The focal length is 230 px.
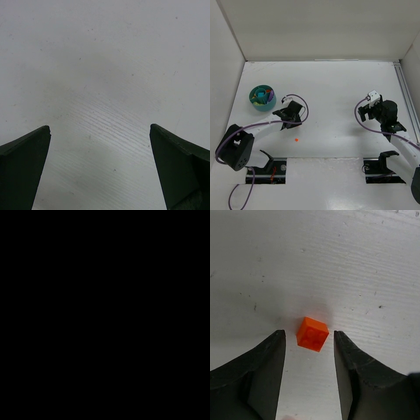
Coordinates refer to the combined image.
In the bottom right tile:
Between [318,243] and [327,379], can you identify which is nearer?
[318,243]

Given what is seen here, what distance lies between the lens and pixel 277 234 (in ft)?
0.43

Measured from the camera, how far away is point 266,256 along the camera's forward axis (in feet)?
0.44

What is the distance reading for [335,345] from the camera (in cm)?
12.7

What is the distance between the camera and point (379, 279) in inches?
5.92

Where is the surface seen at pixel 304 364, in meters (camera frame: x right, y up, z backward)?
(-0.008, -0.036, -0.168)

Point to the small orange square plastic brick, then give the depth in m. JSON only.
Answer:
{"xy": [312, 333], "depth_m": 0.144}

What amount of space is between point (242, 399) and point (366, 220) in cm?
11.7

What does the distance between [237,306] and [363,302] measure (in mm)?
83

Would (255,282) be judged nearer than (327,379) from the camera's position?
Yes

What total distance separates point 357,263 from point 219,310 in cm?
9.1

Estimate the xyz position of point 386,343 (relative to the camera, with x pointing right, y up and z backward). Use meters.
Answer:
(0.053, -0.021, -0.171)

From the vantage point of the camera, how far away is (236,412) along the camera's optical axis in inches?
2.55

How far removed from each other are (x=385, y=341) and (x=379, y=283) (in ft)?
0.15

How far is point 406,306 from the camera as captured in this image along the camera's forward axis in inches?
6.35

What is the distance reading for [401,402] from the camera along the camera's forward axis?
0.04m

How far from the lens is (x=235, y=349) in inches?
6.09

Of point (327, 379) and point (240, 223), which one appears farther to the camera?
point (327, 379)
